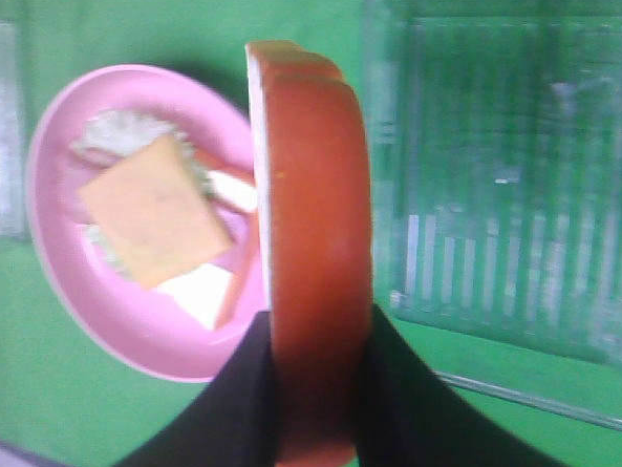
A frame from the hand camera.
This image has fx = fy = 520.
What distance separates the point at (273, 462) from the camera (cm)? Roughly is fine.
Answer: Somewhere near 10 cm.
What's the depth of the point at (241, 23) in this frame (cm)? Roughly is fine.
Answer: Estimated at 31 cm.
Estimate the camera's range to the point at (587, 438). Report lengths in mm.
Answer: 295 mm.
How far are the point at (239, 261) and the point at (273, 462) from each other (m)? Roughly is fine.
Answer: Best guess: 0.24 m.
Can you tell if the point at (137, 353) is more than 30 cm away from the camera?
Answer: Yep.
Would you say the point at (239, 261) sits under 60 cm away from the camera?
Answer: Yep.
